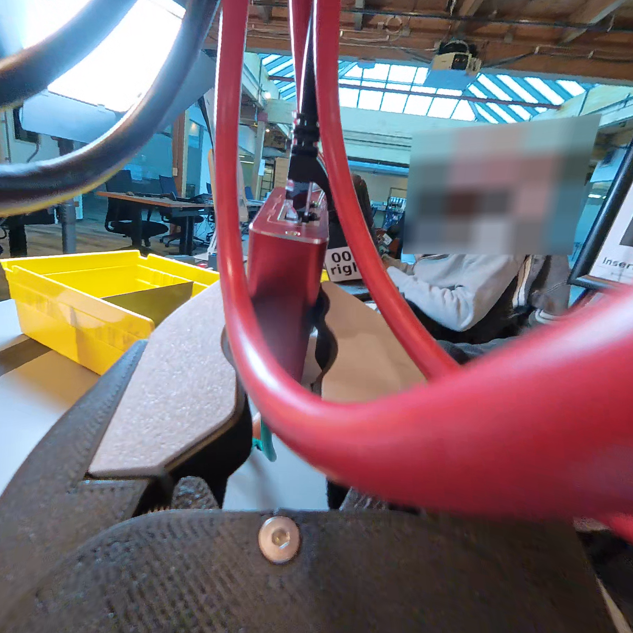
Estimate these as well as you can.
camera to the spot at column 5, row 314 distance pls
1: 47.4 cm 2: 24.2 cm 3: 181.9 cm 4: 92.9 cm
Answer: 1
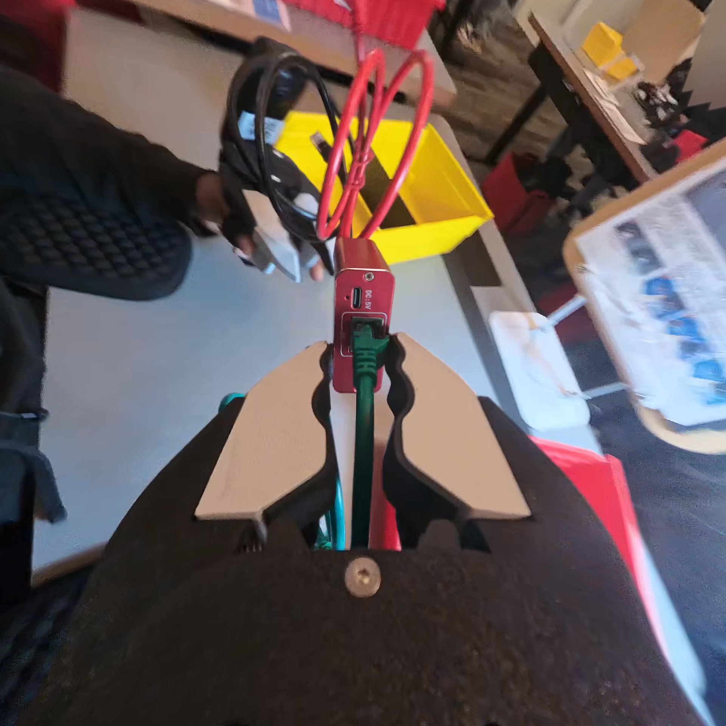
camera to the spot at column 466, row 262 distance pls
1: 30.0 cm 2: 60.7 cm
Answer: 2
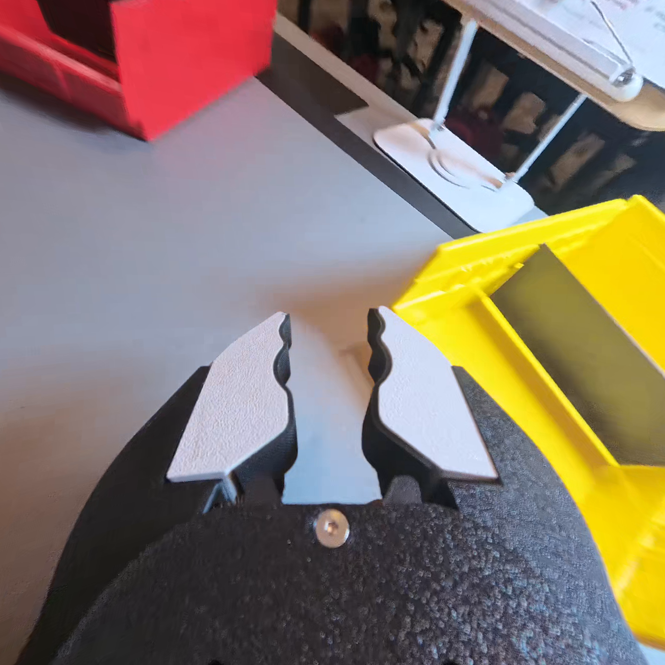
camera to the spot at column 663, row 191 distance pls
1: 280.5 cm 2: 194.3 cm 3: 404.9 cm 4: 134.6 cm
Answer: 4
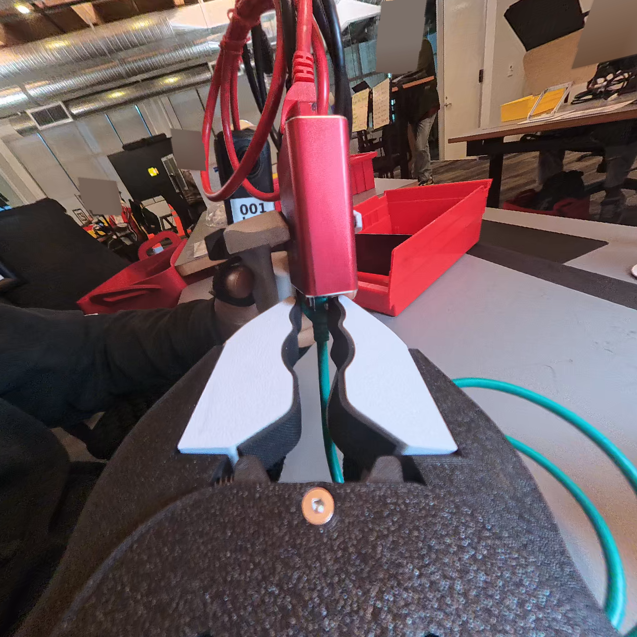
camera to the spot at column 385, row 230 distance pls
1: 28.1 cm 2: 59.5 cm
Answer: 2
